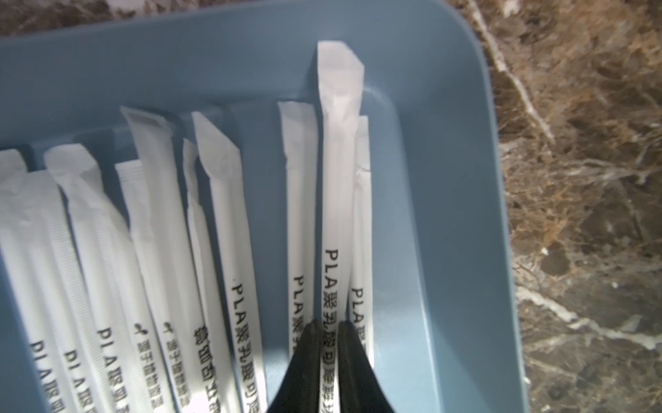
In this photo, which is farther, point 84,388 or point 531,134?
point 531,134

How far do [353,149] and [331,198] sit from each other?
0.020 metres

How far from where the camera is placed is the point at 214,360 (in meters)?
0.090

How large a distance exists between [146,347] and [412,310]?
0.107m

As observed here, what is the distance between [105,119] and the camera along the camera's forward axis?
8.1 centimetres

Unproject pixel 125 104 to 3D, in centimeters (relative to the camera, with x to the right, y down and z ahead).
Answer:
(-6.6, -3.0, 7.7)

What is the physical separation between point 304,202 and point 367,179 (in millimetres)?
26

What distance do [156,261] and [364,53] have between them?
10.0 cm

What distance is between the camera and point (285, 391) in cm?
6.1

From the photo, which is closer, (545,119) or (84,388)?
(84,388)

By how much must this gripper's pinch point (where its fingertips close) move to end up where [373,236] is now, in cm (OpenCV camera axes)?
(2.0, -3.6, 0.3)

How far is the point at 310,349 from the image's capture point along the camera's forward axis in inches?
3.01

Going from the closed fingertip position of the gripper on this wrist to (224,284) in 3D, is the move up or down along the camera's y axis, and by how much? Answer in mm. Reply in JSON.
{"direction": "up", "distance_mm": 20}

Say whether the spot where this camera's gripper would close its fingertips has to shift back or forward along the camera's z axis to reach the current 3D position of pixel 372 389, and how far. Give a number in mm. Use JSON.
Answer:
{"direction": "back", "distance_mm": 34}

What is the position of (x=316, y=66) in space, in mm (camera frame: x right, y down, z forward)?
(-3, -43, 80)

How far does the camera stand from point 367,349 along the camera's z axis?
9.8 cm

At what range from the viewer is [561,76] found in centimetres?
11.0

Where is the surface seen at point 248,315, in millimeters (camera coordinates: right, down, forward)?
(-30, 43, 92)

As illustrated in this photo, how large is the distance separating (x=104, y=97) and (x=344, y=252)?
3.68 inches

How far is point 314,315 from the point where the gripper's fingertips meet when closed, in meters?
0.008

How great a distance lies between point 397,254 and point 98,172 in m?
0.118

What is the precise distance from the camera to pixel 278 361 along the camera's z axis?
0.097 meters

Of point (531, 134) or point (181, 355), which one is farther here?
point (531, 134)

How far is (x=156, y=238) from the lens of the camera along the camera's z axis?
0.274 ft

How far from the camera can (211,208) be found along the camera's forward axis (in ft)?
0.290
